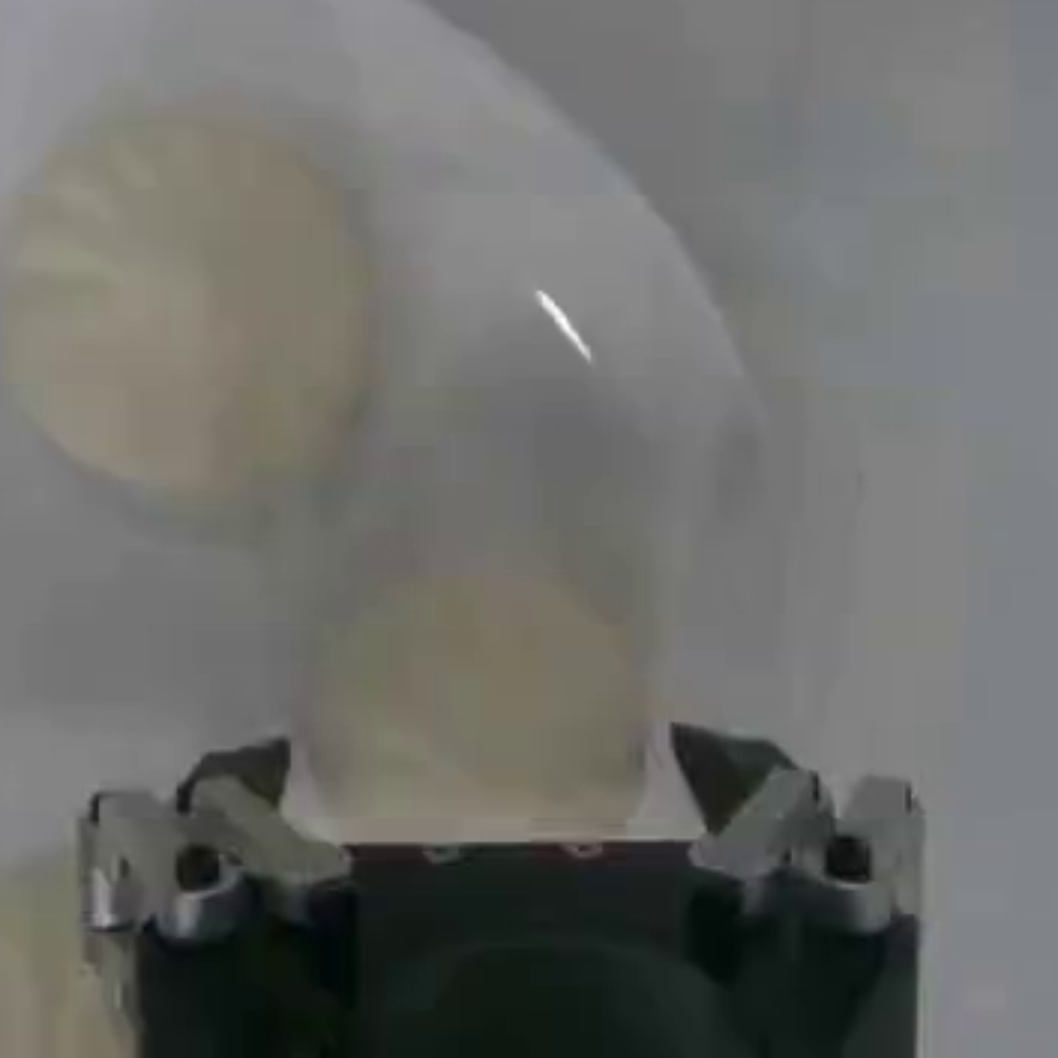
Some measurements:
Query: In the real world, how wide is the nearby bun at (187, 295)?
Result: 7.7cm
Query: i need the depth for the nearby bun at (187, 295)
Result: 22.0cm
